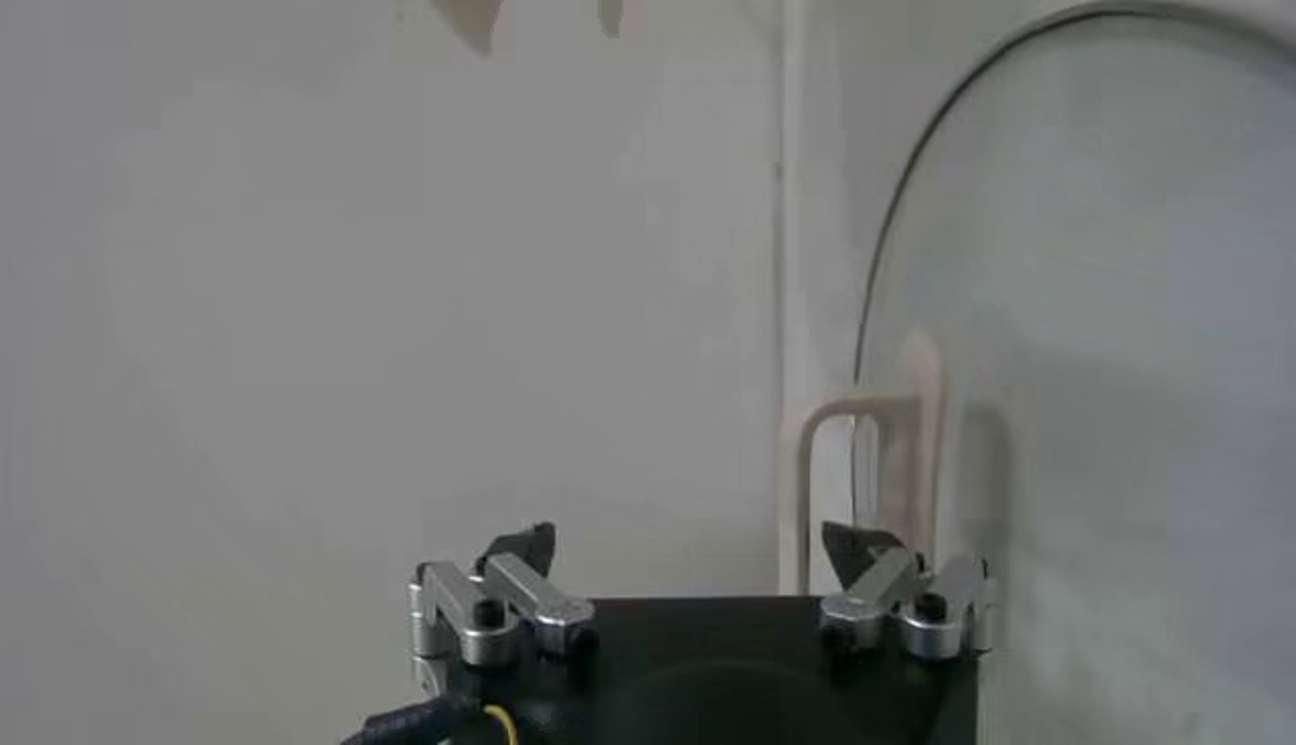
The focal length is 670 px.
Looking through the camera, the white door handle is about 207 mm away.
